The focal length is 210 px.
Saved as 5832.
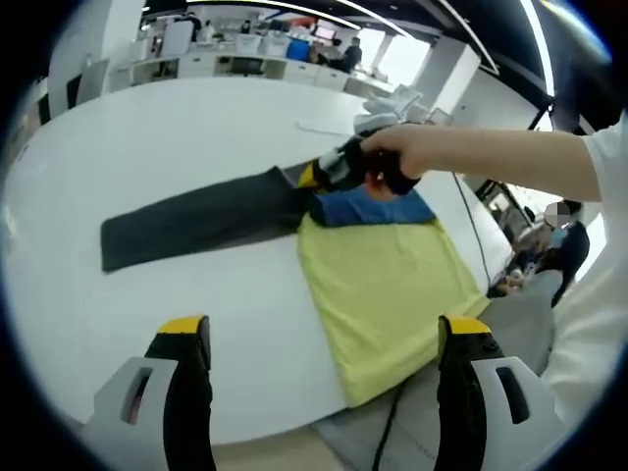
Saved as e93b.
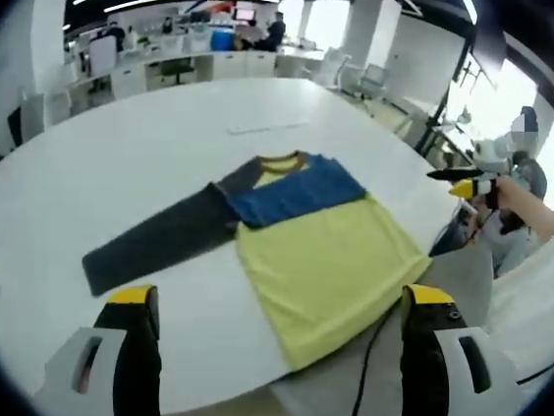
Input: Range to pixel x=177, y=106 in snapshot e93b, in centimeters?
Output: Approx. 68 cm
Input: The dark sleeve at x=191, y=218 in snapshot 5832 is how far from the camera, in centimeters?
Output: Approx. 25 cm
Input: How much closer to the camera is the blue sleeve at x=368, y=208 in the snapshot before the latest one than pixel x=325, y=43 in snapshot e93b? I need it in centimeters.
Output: 402 cm
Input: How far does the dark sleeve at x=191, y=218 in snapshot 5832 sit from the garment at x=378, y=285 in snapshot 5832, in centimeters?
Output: Approx. 28 cm
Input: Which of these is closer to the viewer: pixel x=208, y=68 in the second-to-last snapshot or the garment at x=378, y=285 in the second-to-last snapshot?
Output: The garment at x=378, y=285 in the second-to-last snapshot
